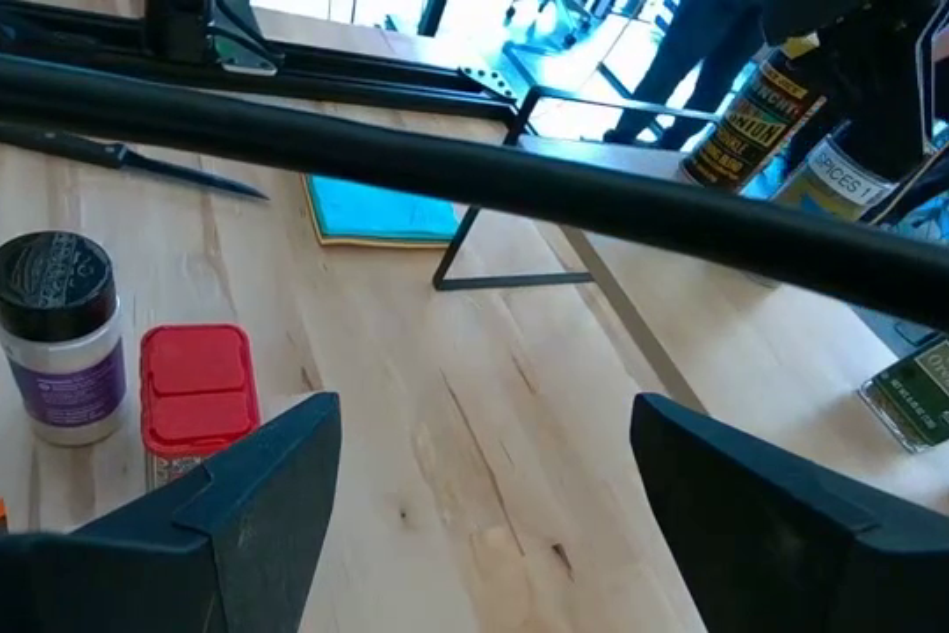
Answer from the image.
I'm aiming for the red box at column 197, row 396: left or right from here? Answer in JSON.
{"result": "left"}

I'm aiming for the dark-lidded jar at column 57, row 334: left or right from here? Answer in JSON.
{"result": "left"}

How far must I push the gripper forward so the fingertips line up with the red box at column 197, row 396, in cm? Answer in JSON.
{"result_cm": 12.2}

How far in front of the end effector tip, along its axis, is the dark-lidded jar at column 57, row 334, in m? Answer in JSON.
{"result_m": 0.117}

